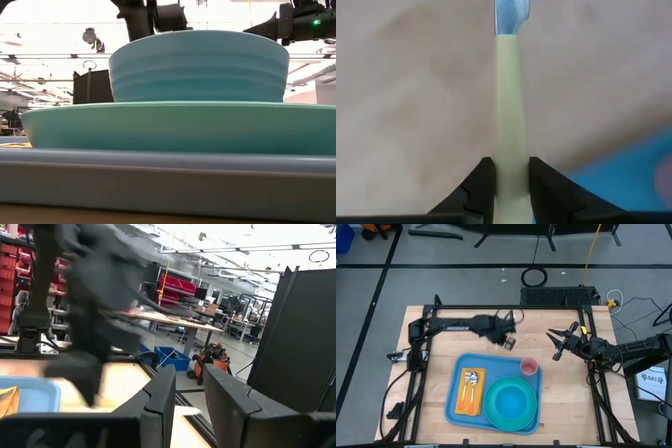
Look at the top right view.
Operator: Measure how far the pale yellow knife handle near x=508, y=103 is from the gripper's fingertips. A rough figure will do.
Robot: roughly 0.03 meters
